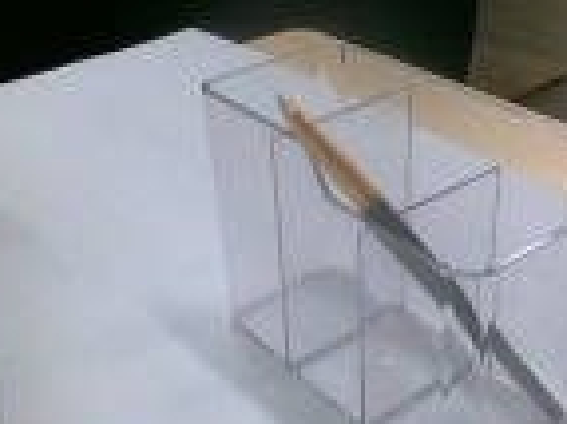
Relative to the camera, the spot at pixel [247, 116] sits at a depth of twenty-seven centimetres.
In this photo, of the spot at pixel [358, 346] and the spot at pixel [295, 358], the more distant one is the spot at pixel [295, 358].
The segment joining the spot at pixel [358, 346] and the spot at pixel [295, 358] has a length of five centimetres.
The real-world distance between the spot at pixel [25, 124] and the spot at pixel [33, 251] is approximately fifteen centimetres.
The spot at pixel [339, 105] and the spot at pixel [188, 235] sit about twelve centimetres from each other.
